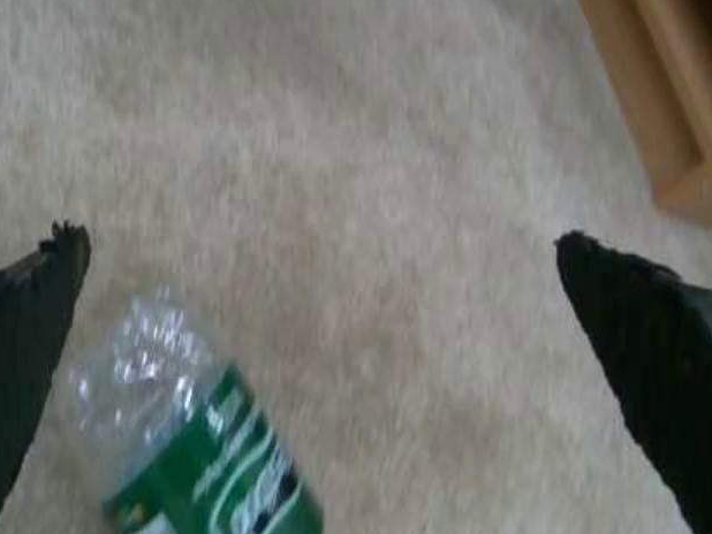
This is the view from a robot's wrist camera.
Q: Give me the difference in range between the spot at (x=477, y=245) and the green label at (x=212, y=474), the first being farther. Reply in plain English.
A: Approximately 9.8in.
Q: Does the gap between the lens and the spot at (x=331, y=85) exceed 6in? (Y/N)
A: Y
Q: Compute the depth of the spot at (x=152, y=260) in camera coordinates. Reply in plain English.
A: That's 9.8in.
Q: Can you tell me whether the spot at (x=553, y=420) or the spot at (x=204, y=145) is closer to the camera? Reply in plain English.
A: The spot at (x=204, y=145) is nearer.
Q: What depth does the camera see the spot at (x=297, y=189) at? Reply in plain English.
A: The camera is 12.8in from the spot at (x=297, y=189).
Q: What's the camera depth reading for the spot at (x=361, y=162)? Reply in plain English.
A: The spot at (x=361, y=162) sits about 14.5in away.
Q: How long would a straight line from the spot at (x=361, y=162) to the green label at (x=212, y=474) be? Reply in plain English.
A: Estimated: 8.9in.
